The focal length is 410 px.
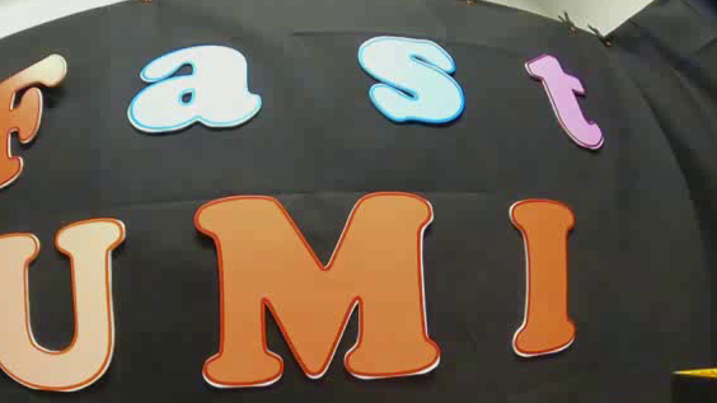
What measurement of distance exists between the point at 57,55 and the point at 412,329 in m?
0.930

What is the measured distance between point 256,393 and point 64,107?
682 mm

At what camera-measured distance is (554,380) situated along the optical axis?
0.631 metres

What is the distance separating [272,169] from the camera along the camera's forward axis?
0.655 m

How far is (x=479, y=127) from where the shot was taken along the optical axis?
76.3 cm

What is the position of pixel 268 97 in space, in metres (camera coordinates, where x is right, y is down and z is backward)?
(-0.145, -0.218, -0.705)

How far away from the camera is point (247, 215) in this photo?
59.8 cm

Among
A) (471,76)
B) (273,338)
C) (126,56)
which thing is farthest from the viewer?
(471,76)

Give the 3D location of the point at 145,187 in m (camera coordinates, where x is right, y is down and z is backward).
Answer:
(-0.330, -0.039, -0.586)

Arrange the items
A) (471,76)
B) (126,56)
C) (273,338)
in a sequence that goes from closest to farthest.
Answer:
1. (273,338)
2. (126,56)
3. (471,76)

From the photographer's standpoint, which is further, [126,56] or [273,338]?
[126,56]

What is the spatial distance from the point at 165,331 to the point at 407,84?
2.156 feet

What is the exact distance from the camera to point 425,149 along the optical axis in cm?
71.7

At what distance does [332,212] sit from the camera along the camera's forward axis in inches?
25.24

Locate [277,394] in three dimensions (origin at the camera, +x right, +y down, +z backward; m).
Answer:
(-0.111, 0.325, -0.532)

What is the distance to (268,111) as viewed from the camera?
0.695 metres

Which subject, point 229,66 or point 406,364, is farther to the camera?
point 229,66

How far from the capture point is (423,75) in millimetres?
782

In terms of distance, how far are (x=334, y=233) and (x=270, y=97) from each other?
0.994ft

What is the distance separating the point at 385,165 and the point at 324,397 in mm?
439

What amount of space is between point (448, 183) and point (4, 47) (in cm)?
102.9

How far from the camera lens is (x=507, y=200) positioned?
71.7cm

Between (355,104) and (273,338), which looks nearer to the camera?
(273,338)
